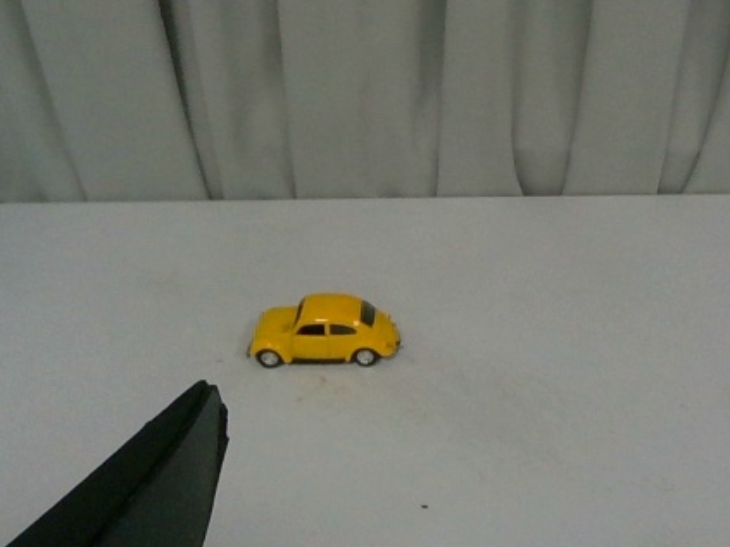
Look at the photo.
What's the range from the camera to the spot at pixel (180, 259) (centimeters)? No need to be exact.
About 63 centimeters.

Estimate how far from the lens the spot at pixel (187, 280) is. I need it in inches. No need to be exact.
About 24 inches.

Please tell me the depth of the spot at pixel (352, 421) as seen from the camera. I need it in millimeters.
About 447 millimeters.

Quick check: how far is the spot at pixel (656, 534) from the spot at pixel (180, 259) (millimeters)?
About 441 millimeters.

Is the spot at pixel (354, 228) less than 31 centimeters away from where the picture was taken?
No.

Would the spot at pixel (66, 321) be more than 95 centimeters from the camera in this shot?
No.

